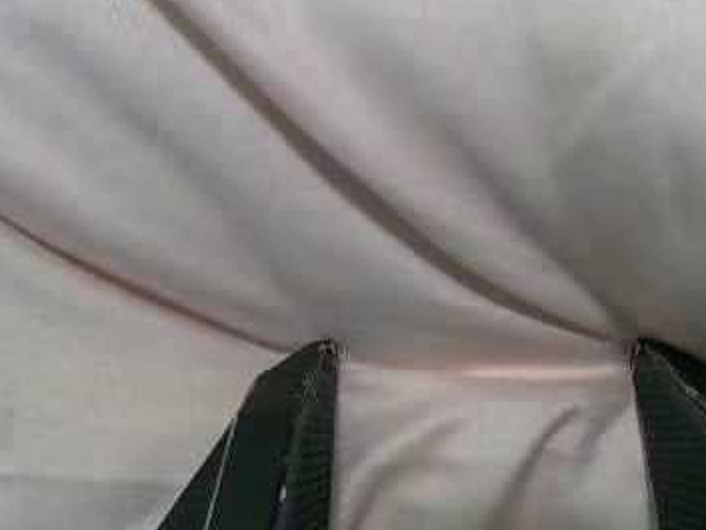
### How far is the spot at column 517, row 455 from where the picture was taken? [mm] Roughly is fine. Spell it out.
one hundred thirteen millimetres

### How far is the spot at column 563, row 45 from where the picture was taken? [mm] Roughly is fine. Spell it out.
eighty-four millimetres

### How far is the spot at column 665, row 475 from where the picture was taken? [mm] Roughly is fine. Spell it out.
ninety-six millimetres

